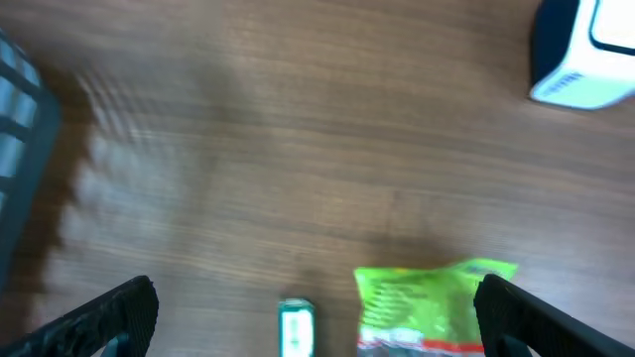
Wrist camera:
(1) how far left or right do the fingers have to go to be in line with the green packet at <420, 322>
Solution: The lateral move that lines the hand up with the green packet at <420, 322> is 3.1 inches to the right.
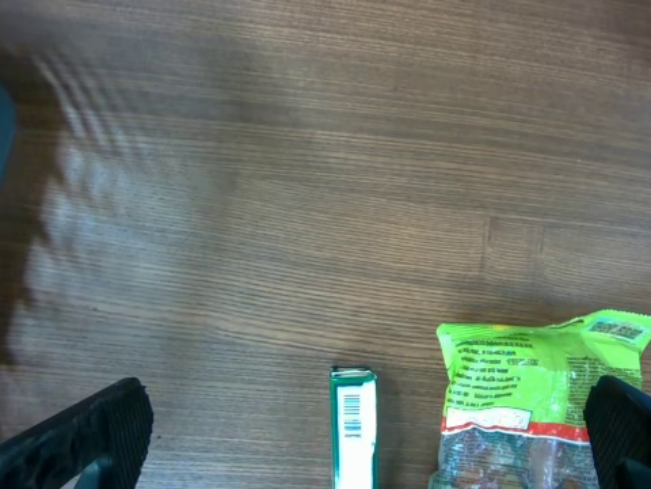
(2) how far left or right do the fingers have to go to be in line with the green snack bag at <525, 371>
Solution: The lateral move that lines the hand up with the green snack bag at <525, 371> is 3.4 inches to the right.
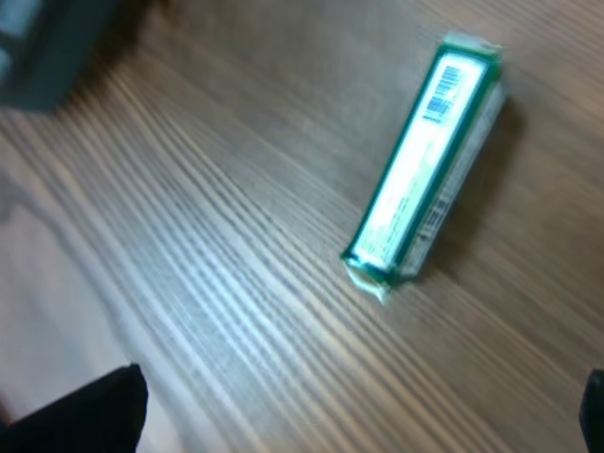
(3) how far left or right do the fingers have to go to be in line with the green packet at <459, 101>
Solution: The lateral move that lines the hand up with the green packet at <459, 101> is 1.4 inches to the right.
